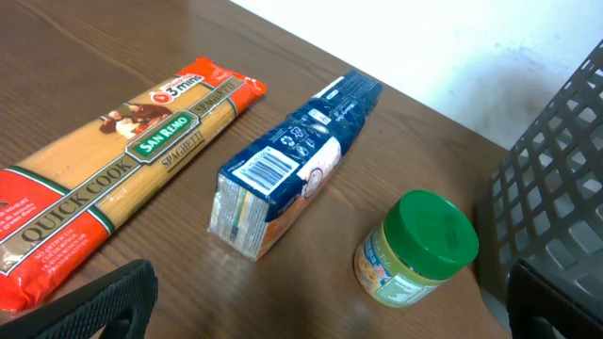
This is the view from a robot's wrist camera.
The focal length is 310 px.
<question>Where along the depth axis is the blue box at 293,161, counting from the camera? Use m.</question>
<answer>0.239 meters</answer>
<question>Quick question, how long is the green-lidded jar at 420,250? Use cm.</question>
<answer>10.0 centimeters</answer>
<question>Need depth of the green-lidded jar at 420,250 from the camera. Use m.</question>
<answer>0.211 meters</answer>
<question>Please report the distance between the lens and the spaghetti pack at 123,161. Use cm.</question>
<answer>24.0 centimeters</answer>
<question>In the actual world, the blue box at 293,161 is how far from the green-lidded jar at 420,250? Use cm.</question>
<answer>11.2 centimeters</answer>
